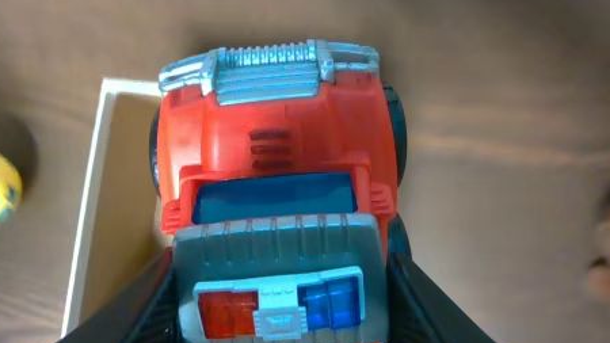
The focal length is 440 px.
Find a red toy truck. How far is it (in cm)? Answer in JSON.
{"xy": [273, 202], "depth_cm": 8.7}
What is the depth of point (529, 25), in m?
0.338
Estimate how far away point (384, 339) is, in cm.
8.0
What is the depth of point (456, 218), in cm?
33.7
